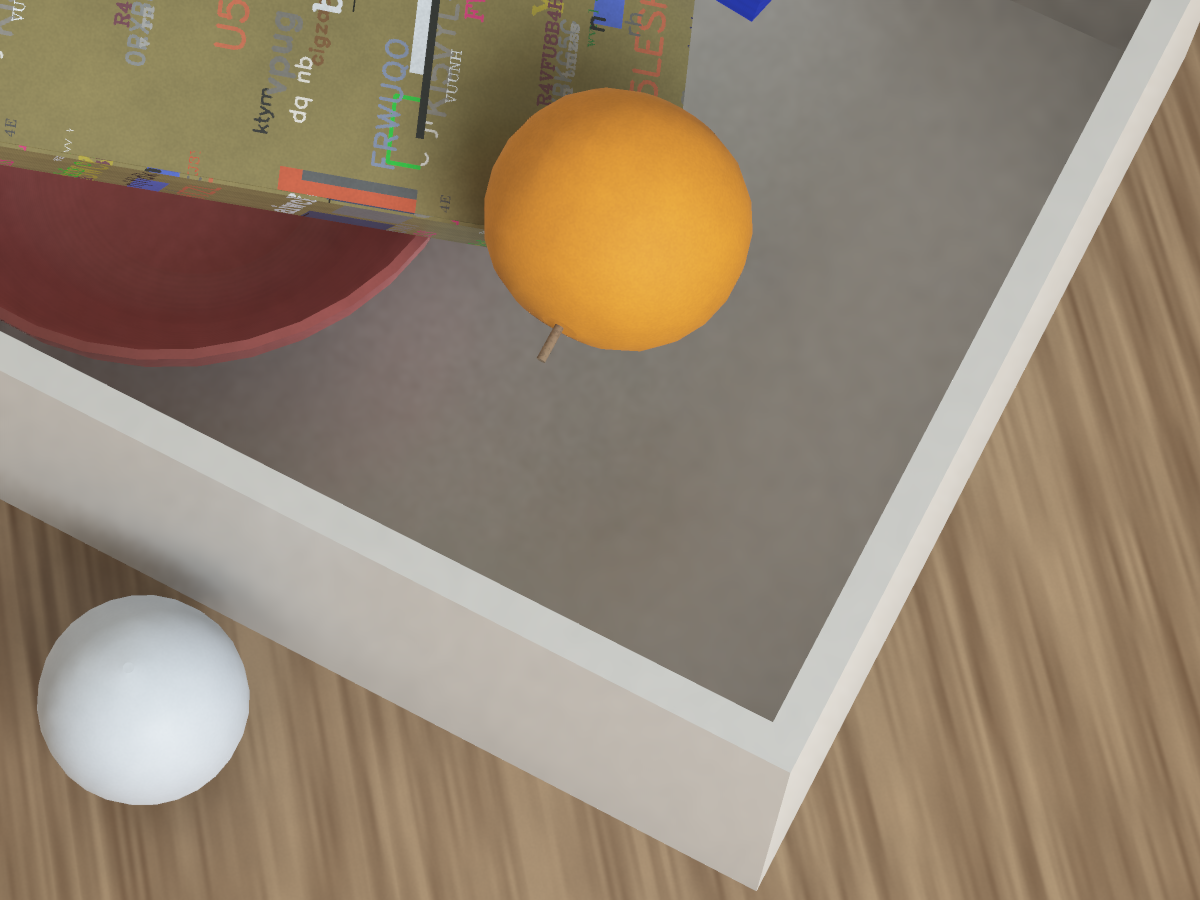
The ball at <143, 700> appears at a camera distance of 71.0 centimetres.
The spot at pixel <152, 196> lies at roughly 82.0 centimetres from the camera.
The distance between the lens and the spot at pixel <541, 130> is 68.6 centimetres.
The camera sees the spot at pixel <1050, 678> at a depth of 77.3 centimetres.
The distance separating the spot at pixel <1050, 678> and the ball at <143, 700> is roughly 25.5 centimetres.
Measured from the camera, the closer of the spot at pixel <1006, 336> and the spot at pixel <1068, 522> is the spot at pixel <1006, 336>.
